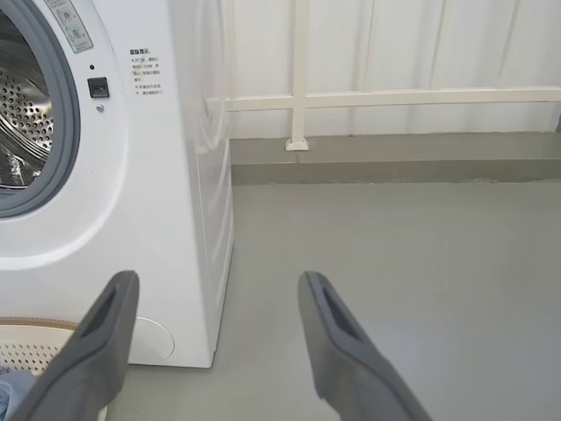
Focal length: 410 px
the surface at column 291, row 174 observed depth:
1.26 m
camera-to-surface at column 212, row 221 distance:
0.61 m
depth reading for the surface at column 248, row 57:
1.21 m
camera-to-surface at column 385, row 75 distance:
1.27 m
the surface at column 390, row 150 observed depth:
1.31 m
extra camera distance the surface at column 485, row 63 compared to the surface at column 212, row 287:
0.62 m
